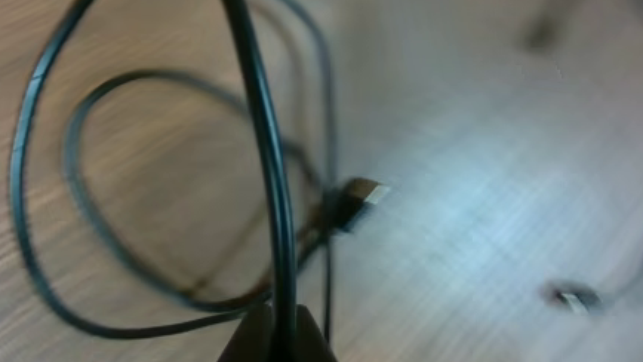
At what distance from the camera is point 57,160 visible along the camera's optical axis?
0.168 m

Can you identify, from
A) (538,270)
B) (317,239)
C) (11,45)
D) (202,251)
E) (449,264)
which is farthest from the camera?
(538,270)

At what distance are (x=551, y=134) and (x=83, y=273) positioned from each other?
0.883 ft

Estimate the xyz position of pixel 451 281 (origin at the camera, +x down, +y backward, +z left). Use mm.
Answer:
(53, -264, -68)

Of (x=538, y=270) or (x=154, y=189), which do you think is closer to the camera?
(x=154, y=189)

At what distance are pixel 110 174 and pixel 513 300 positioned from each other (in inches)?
9.13

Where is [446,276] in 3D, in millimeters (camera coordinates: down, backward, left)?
(50, -263, -66)

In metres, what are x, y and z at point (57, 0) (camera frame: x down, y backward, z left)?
(-0.066, -0.165, 0.097)

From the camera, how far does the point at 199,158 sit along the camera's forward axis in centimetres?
19.4

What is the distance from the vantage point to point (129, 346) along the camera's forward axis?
18.3 centimetres

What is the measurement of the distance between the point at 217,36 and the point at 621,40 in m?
0.284

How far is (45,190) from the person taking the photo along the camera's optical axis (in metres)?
0.166

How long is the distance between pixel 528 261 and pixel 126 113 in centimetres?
23.9

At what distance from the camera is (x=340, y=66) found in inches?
8.88

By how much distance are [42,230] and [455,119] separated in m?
0.204

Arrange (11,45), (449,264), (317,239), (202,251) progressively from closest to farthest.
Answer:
(11,45)
(202,251)
(317,239)
(449,264)

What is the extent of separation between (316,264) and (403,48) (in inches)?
4.57

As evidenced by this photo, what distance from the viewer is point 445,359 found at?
0.264 meters

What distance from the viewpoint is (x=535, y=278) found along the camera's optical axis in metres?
0.298

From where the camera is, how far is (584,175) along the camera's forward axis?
0.318m

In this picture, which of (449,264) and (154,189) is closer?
(154,189)

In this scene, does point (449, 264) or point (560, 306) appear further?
point (560, 306)

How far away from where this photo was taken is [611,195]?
33.3 cm
